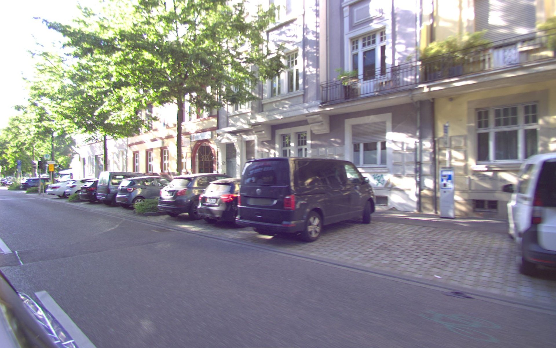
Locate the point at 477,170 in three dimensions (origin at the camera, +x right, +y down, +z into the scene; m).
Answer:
(6.83, -0.08, 9.67)

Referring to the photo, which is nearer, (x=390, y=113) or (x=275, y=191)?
(x=275, y=191)

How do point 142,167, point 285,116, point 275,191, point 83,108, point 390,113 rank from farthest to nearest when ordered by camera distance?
1. point 142,167
2. point 83,108
3. point 285,116
4. point 390,113
5. point 275,191

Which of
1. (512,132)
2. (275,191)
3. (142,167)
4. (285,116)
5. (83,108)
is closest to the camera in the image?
(275,191)

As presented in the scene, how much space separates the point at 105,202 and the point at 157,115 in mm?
10695

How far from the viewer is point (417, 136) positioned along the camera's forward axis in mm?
10994

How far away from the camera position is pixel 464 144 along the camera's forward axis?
390 inches

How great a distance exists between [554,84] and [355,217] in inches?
278

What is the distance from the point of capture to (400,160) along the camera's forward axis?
11.3 meters

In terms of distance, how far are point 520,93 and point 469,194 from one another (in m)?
3.39

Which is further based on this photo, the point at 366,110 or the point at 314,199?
the point at 366,110

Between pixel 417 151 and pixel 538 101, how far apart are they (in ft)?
12.0

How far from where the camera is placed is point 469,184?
9839 mm

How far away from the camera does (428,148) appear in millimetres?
10696

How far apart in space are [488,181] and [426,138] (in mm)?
2421

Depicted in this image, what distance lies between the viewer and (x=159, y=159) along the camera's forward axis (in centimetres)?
2437

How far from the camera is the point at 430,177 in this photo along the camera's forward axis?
34.9ft

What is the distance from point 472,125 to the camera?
32.2 ft

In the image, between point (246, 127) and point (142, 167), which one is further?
point (142, 167)

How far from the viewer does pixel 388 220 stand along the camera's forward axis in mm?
9551

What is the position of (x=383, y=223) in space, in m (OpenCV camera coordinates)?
(3.44, 1.53, 9.02)

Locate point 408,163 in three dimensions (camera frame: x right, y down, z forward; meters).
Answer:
(5.20, -0.37, 11.12)

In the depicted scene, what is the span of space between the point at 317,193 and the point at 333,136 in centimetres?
728
